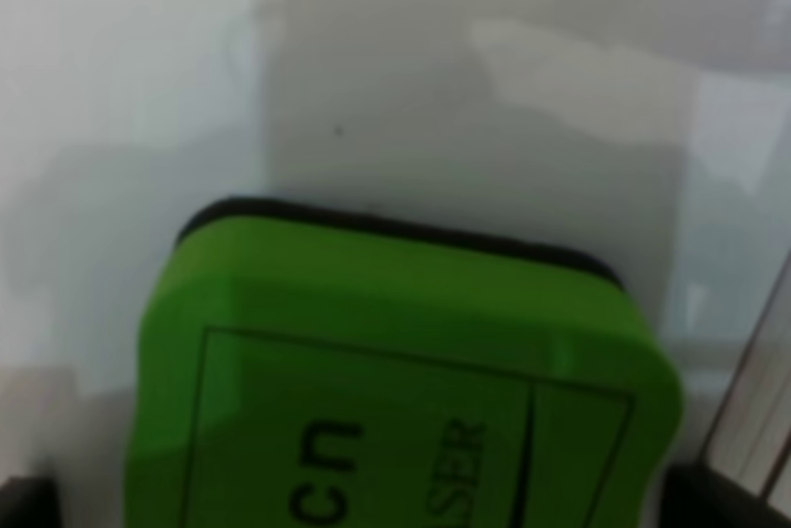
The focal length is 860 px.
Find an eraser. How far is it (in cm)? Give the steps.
Location: (389, 437)
Edges: (136, 414), (672, 437)
Apparent span = √((672 - 136)² + (437 - 414)²) = 536 px
True span ≈ 5.6 cm
Depth = focal length · true span / apparent span = 860 · 5.6 / 536 = 9.0 cm
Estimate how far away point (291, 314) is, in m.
0.084
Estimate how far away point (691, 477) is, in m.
0.108
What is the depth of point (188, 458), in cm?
9.2
